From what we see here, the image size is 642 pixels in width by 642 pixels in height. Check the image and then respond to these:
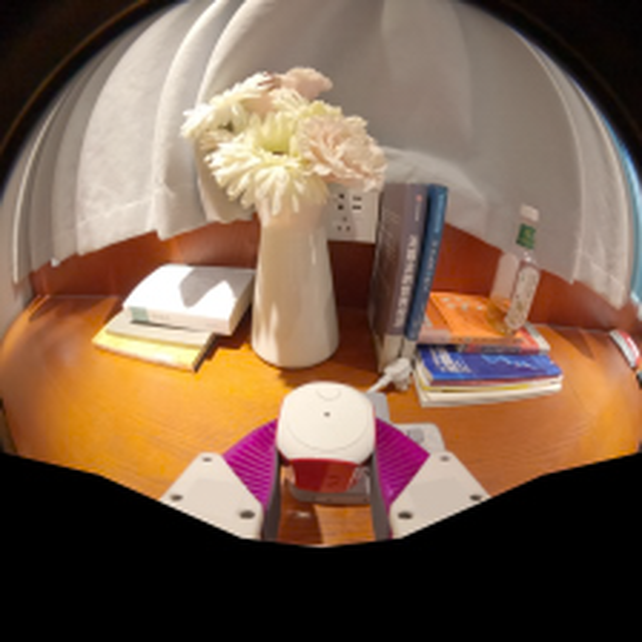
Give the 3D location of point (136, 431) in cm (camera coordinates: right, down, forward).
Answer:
(-22.4, 13.4, 21.5)

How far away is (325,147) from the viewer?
0.528ft

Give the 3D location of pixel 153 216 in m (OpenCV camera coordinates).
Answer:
(-0.326, -0.202, 0.372)

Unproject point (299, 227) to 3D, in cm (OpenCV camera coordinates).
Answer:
(-2.4, -10.2, 26.3)

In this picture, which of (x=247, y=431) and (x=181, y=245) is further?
(x=181, y=245)

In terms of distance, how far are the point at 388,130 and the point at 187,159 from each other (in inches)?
12.43

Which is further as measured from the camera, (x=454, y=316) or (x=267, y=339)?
(x=454, y=316)

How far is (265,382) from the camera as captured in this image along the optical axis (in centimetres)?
30.9

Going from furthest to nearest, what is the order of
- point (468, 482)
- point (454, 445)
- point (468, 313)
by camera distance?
point (468, 313), point (454, 445), point (468, 482)

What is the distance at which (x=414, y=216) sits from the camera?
0.219 metres

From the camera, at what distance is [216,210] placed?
26.4 cm

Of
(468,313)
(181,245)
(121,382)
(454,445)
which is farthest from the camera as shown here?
(181,245)

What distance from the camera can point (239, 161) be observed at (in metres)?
0.161

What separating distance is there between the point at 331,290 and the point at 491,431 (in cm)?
27.7

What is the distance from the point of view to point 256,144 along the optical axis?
171 mm

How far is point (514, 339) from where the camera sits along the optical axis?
30.9cm

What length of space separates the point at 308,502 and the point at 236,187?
0.269 m

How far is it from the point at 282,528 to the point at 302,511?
26mm

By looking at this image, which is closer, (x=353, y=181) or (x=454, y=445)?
(x=353, y=181)

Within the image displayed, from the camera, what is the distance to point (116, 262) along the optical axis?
0.472 m

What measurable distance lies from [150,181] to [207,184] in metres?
0.236

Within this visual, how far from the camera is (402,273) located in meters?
0.253

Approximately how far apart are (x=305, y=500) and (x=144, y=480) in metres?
0.170
